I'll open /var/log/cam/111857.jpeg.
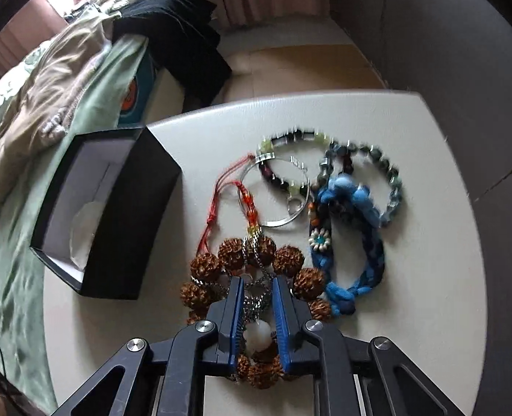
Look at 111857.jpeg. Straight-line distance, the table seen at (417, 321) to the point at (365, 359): 9cm.
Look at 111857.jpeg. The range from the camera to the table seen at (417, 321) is 11cm.
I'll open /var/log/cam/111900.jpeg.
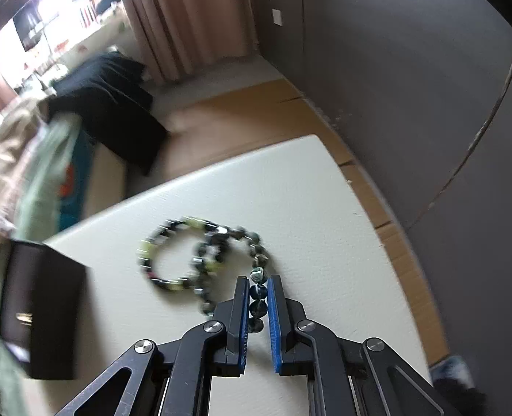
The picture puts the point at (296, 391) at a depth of 10cm.
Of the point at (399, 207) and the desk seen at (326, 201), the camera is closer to the desk seen at (326, 201).
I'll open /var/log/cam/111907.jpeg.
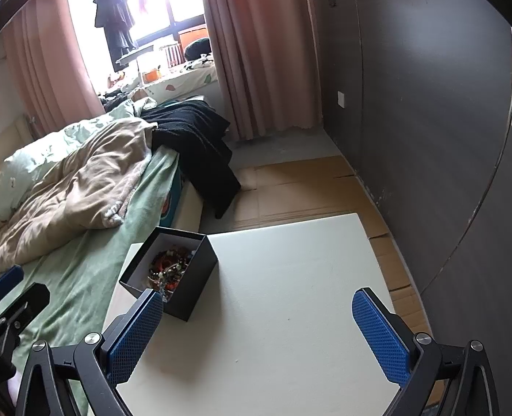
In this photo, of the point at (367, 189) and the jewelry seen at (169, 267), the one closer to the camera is the jewelry seen at (169, 267).
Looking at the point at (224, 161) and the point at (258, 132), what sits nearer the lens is the point at (224, 161).
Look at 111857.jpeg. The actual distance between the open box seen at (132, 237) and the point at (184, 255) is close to 4cm.
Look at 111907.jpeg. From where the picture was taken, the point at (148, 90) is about 145cm away.
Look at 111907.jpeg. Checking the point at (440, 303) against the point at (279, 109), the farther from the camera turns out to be the point at (279, 109).
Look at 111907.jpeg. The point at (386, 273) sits 72cm from the camera.
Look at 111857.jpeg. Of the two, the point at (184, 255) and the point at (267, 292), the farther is the point at (184, 255).
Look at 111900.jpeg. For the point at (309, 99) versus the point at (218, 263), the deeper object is the point at (309, 99).
